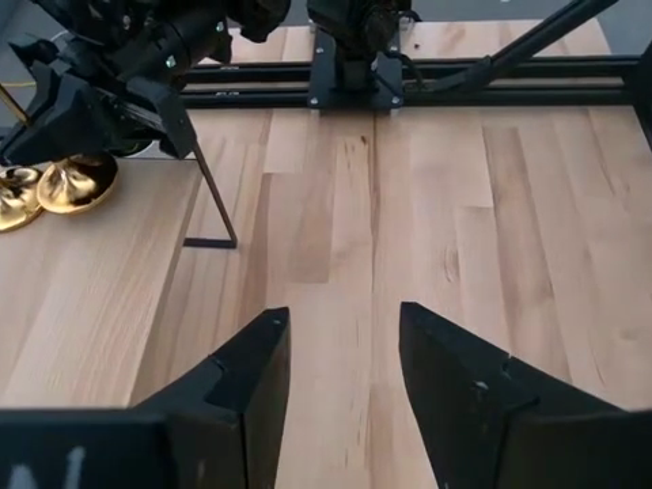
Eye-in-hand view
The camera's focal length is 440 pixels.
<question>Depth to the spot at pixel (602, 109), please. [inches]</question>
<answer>approximately 22.9 inches</answer>
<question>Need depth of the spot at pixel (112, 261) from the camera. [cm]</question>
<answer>approximately 33.2 centimeters</answer>
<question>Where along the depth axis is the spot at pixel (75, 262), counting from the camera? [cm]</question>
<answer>approximately 33.3 centimeters</answer>
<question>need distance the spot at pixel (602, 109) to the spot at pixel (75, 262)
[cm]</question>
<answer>approximately 63.6 centimeters</answer>
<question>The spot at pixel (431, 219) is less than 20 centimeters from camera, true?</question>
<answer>no</answer>
